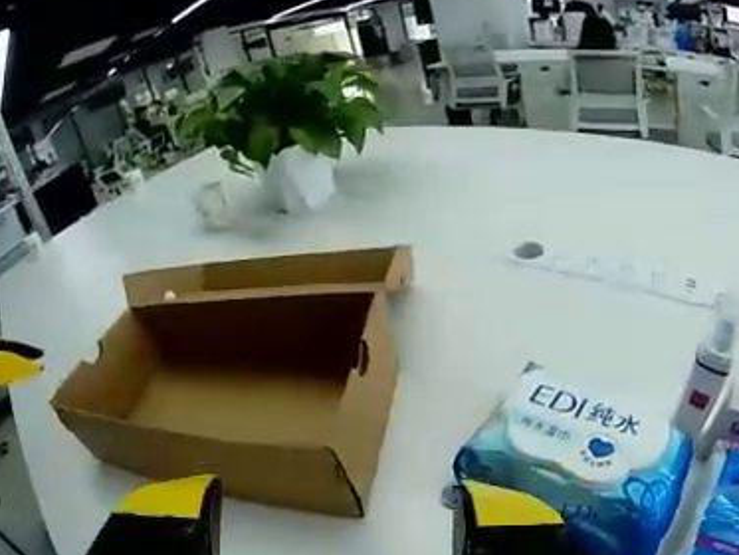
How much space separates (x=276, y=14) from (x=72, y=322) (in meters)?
5.727

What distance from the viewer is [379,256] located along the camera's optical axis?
19.17 inches

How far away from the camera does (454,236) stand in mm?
570

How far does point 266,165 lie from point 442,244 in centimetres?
29.3

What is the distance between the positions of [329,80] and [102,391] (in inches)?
23.00

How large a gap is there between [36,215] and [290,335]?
2.067 meters

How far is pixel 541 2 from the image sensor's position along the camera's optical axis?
469.6cm

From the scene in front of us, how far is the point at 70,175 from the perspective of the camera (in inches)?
85.67

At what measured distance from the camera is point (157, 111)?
4.965 meters

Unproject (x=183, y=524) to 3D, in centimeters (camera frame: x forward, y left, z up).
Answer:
(7.7, 4.1, -5.6)

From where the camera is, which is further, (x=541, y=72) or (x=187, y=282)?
(x=541, y=72)

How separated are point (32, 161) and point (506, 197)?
585.2cm

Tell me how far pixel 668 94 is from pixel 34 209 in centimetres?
386.1

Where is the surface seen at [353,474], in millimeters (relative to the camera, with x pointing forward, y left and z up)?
(242, 8, -123)

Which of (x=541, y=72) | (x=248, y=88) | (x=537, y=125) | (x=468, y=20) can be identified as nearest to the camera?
(x=248, y=88)

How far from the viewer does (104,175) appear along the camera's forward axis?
4272 millimetres

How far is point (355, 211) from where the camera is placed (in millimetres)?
722

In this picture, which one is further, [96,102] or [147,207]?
[96,102]

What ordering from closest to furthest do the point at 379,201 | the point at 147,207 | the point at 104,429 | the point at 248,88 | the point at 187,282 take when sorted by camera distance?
the point at 104,429 < the point at 187,282 < the point at 248,88 < the point at 379,201 < the point at 147,207

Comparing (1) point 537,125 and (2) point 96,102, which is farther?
(2) point 96,102

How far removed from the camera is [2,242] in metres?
1.578

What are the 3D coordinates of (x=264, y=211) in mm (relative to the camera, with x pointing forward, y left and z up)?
(837, 214, 138)

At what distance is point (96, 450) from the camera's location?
323mm
